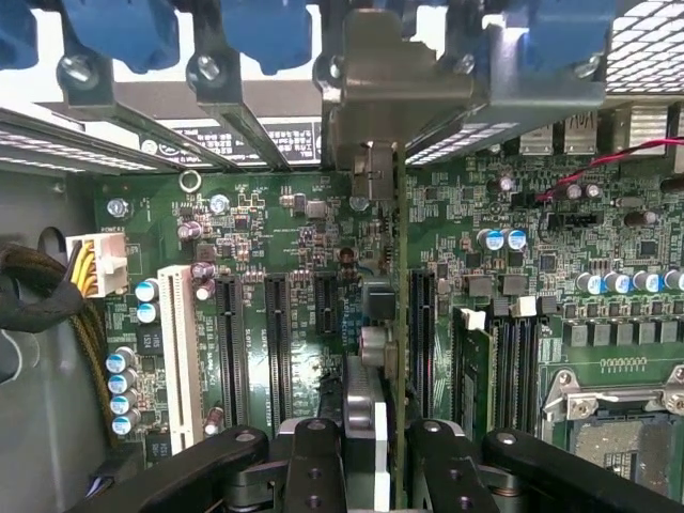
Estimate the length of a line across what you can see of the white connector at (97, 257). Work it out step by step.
True size ~ 2.3 cm
Opposite edges: (95, 234), (101, 297)
Size in the image = sqrt((101 - 95)**2 + (297 - 234)**2) = 63 px
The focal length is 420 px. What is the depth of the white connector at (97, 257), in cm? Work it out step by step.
Depth = focal length * true size / size in the image = 420 * 2.3 / 63 = 15.3 cm
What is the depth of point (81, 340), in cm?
16.9
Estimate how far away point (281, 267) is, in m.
0.179
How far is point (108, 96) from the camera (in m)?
0.067
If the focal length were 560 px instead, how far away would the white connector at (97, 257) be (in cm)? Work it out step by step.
Depth = focal length * true size / size in the image = 560 * 2.3 / 63 = 20.4 cm
